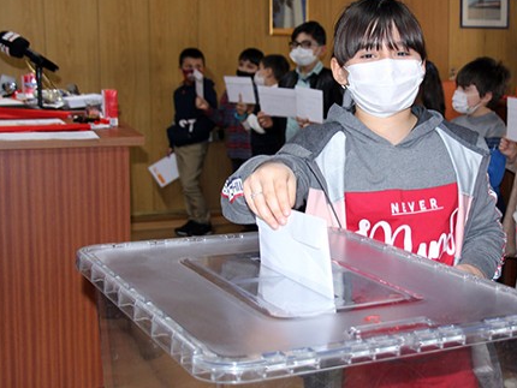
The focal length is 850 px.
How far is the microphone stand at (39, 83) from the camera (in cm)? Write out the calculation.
Opposite edges: (39, 65), (39, 107)
True size ~ 23.9 cm
Size in the image = 107 - 65 = 42 px
Depth = focal length * true size / size in the image = 850 * 23.9 / 42 = 483.7 cm
